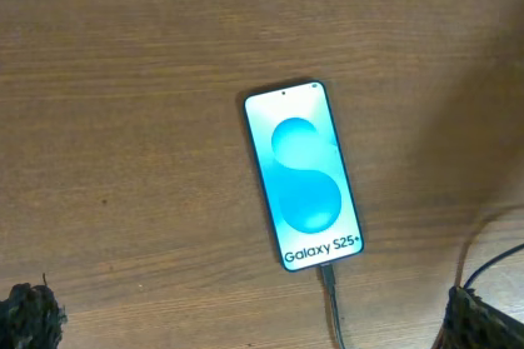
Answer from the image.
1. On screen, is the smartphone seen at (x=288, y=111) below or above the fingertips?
In the frame, the smartphone seen at (x=288, y=111) is above the fingertips.
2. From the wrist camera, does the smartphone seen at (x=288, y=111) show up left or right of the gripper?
The smartphone seen at (x=288, y=111)? right.
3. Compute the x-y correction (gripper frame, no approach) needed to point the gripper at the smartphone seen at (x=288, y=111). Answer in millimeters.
The gripper should go 25 millimeters right and 41 millimeters down.
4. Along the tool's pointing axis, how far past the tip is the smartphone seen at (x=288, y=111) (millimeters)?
It's 273 millimeters.
